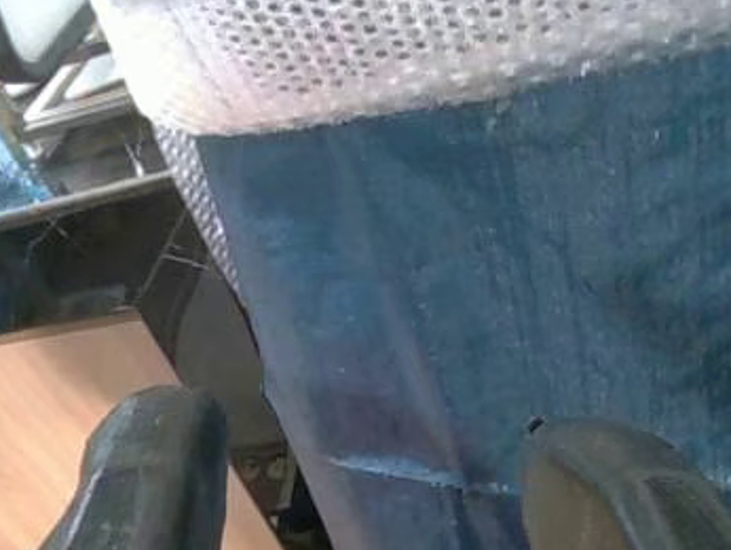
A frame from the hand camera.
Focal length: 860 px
How much distance separates the camera from the spot at pixel (96,396) (meters)?
0.64 m.
How much distance separates the camera from the spot at pixel (537,525) (meters)?
0.10 m.
How much distance separates the camera from the spot at pixel (115,441) (meters)?
0.08 m.
How much distance separates the camera from the spot at pixel (222,214) (meters)?
0.40 m.
How much distance separates the camera from the spot at pixel (558,214) (meters)?
0.34 m.
How much distance separates the camera from the spot at pixel (617,259) (meters)?
0.34 m.
How far away does the spot at pixel (463,77) sit from the point where this was shot (meters)?
0.31 m.
How long would a straight line from the spot at pixel (463,77) to the spot at pixel (115,441) be (meters)?
0.26 m.
